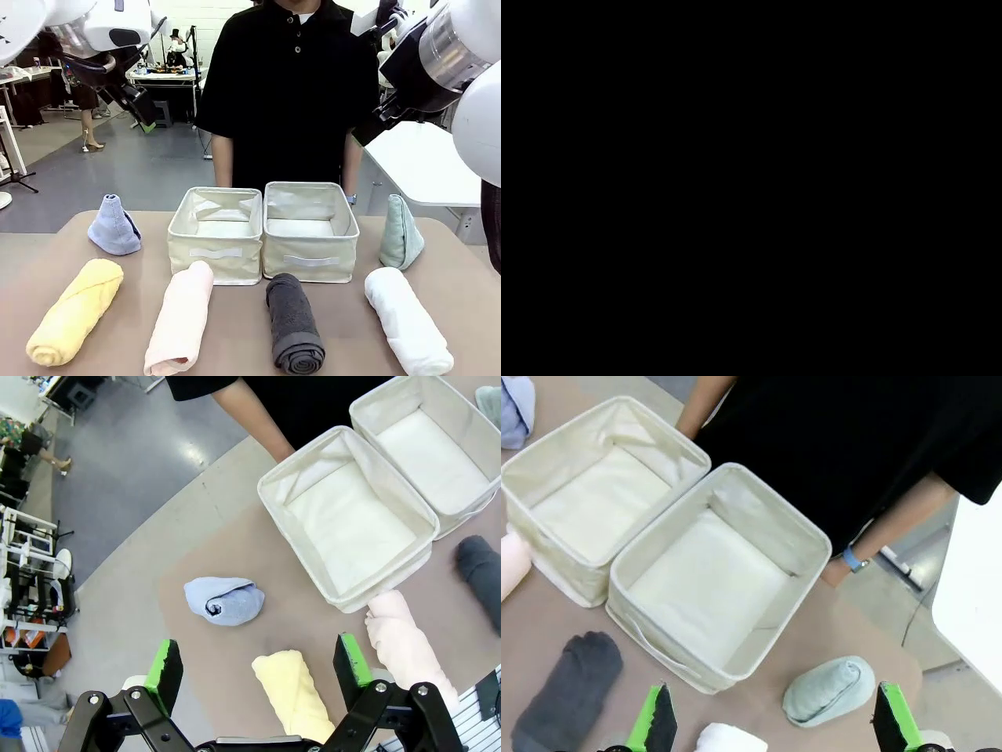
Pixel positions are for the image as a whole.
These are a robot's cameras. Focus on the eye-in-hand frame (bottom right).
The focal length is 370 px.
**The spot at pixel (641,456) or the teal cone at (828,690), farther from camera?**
Looks like the spot at pixel (641,456).

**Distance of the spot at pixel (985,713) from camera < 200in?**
Yes

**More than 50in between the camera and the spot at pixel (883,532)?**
No

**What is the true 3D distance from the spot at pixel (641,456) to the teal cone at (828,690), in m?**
Close to 0.517m.

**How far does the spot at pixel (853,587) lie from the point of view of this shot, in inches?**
Close to 76.4in.

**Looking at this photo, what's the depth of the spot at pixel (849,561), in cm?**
Somewhere near 73.4cm.

